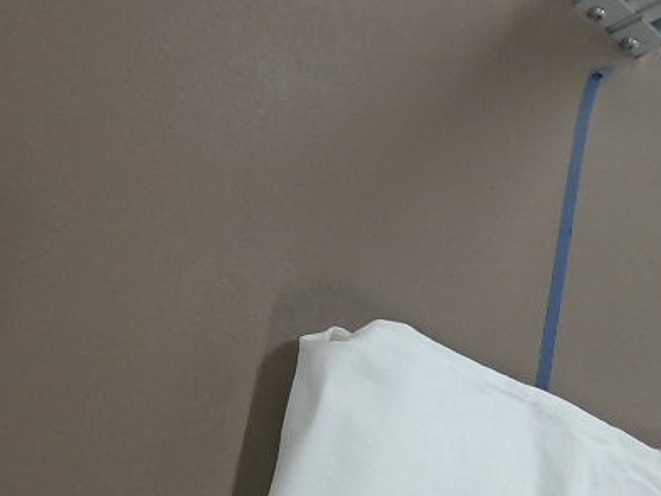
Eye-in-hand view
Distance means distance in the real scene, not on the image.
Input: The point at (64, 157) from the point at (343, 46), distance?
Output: 15.0 cm
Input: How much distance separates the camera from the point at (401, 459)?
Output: 31.8 cm
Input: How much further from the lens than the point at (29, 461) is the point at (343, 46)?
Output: 12.4 cm
